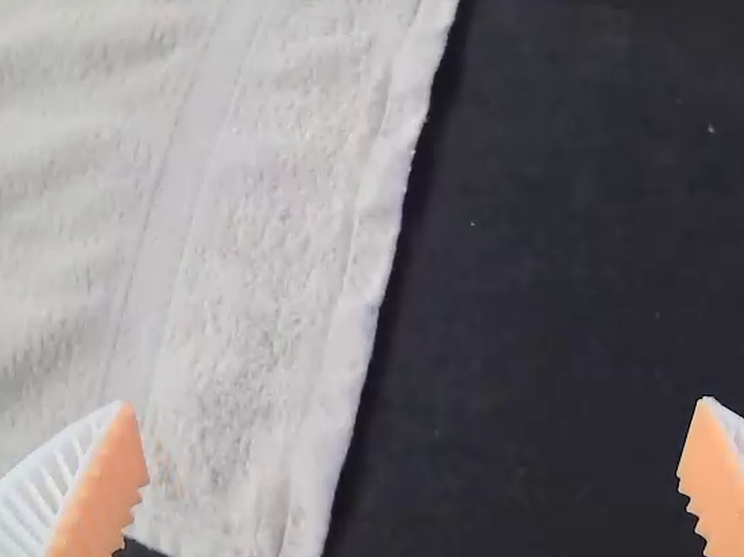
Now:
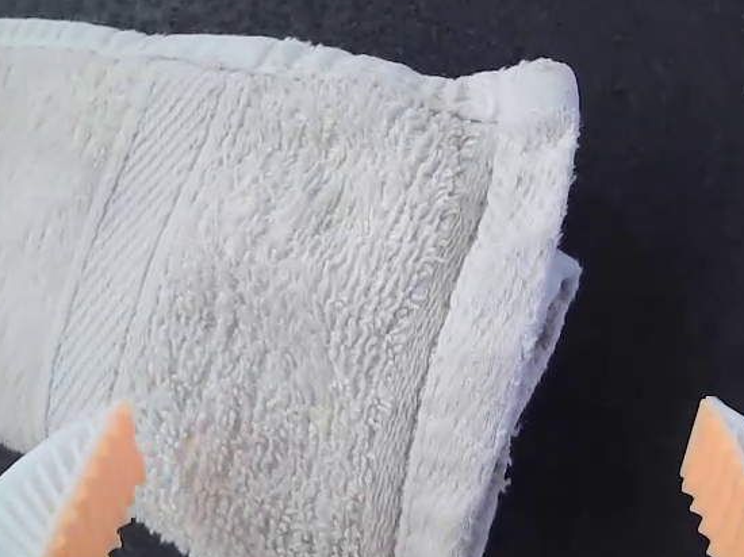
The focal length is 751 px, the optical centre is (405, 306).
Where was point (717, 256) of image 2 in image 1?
[453, 346]
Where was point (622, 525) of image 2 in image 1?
[414, 534]
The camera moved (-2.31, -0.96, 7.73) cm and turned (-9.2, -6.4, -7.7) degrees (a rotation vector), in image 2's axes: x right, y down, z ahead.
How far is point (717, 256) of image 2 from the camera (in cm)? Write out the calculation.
In image 1: (453, 346)
Lens distortion: too large to triangulate
Depth: about 13.6 cm
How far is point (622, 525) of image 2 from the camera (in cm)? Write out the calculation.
In image 1: (414, 534)
Lens distortion: too large to triangulate
Depth: about 13.5 cm
